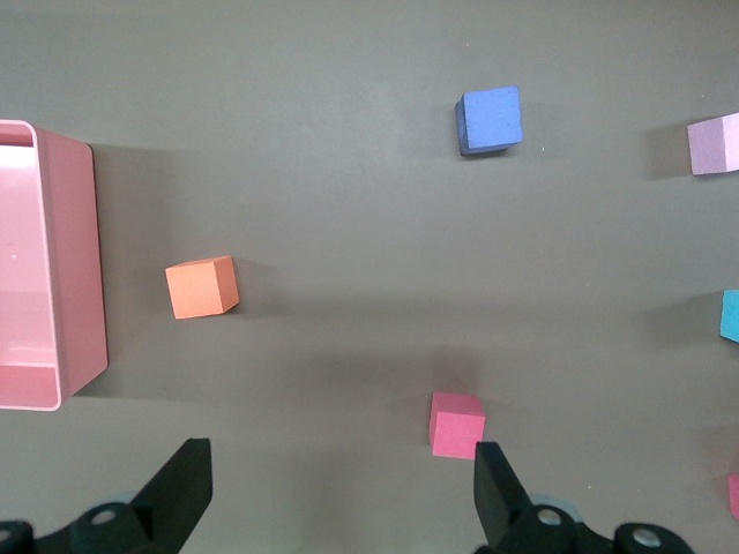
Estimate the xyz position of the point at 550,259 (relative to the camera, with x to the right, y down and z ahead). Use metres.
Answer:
(0.224, -0.029, 0.564)

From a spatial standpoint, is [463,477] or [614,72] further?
[463,477]

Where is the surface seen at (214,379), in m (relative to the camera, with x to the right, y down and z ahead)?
(-0.218, 0.133, 0.611)

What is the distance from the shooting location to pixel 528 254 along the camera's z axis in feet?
1.852

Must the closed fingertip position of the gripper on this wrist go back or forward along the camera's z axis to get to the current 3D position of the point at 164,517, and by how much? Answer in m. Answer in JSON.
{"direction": "back", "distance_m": 0.046}

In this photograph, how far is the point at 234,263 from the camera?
58.3cm

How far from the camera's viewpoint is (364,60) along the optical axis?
0.534m

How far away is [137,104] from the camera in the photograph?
55.3cm

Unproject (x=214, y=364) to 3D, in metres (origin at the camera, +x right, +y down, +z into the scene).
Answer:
(-0.216, 0.112, 0.607)

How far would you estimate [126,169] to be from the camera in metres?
0.567

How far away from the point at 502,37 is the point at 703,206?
32.1 centimetres

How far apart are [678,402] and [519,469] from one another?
228 mm

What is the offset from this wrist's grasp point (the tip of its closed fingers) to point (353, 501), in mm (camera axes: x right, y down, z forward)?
(-17, 250, 469)

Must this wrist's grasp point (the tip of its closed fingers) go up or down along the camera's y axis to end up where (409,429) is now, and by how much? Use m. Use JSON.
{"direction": "down", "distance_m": 0.140}

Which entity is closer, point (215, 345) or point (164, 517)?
point (164, 517)

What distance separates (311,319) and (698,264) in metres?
0.496

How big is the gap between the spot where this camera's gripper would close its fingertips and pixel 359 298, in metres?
0.421

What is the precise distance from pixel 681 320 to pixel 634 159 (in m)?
0.215

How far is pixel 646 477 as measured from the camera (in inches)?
23.95

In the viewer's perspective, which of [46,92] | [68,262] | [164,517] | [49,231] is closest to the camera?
[164,517]

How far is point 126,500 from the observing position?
64.7cm

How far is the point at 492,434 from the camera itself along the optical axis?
607mm

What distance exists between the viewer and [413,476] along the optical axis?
2.042ft

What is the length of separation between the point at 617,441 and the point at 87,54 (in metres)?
0.846

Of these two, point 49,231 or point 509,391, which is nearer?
point 49,231

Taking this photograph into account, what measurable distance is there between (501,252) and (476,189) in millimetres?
85

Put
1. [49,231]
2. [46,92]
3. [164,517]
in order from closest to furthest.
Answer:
[164,517]
[49,231]
[46,92]
